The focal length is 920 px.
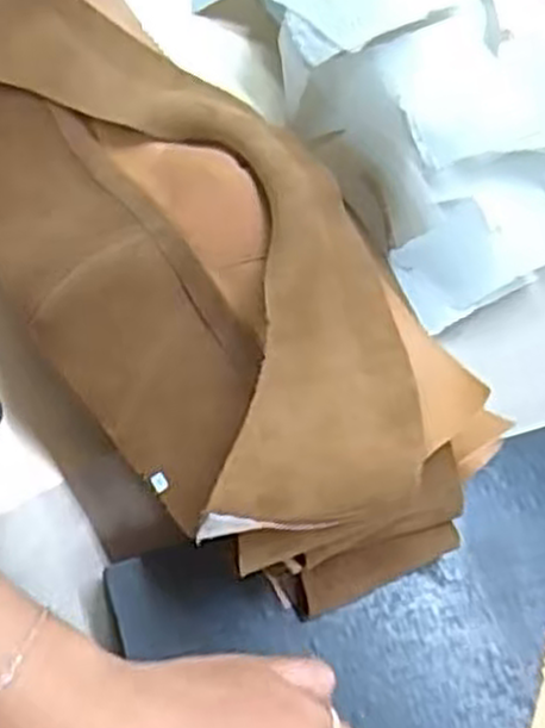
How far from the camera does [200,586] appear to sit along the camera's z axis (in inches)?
16.40

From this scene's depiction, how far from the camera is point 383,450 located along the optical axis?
36.9 cm

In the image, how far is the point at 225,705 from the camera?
13.12 inches

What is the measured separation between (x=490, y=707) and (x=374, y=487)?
12.4cm

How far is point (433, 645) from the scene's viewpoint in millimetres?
425

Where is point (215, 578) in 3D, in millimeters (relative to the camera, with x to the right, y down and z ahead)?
(-26, 91, 418)

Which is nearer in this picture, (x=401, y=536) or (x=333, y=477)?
(x=333, y=477)

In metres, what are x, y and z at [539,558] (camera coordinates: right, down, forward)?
(0.117, 0.084, 0.448)

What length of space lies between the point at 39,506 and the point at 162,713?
0.142m

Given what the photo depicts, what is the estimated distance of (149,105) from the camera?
0.458m

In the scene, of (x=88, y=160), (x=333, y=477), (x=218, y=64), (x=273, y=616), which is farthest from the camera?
(x=218, y=64)

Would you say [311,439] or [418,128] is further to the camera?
[418,128]

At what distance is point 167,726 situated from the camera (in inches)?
12.59

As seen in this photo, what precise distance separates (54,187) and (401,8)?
19.1 centimetres

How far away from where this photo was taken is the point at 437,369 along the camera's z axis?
1.309 ft

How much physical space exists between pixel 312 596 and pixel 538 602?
0.333 feet

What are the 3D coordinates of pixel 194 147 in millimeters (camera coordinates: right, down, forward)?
(-38, -107, 441)

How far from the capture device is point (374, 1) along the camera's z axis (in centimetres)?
43.2

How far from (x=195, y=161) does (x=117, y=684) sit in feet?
0.755

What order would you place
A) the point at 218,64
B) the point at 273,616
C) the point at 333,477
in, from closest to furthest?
1. the point at 333,477
2. the point at 273,616
3. the point at 218,64

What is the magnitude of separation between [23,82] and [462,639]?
13.21 inches

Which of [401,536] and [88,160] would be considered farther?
[88,160]

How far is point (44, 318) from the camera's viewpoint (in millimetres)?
413
